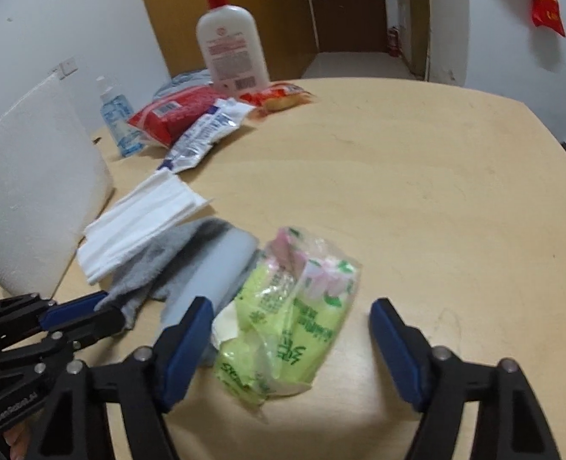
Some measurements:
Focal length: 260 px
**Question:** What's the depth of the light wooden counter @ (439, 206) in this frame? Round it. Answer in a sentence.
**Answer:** The depth at the light wooden counter @ (439, 206) is 6 inches.

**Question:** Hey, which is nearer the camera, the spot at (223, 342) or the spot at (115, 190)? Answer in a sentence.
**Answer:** In the comparison between the spot at (223, 342) and the spot at (115, 190), the closer to the camera is the spot at (223, 342).

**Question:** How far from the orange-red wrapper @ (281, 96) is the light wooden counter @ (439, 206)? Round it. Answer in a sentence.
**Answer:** The light wooden counter @ (439, 206) and the orange-red wrapper @ (281, 96) sit about 9 inches from each other.

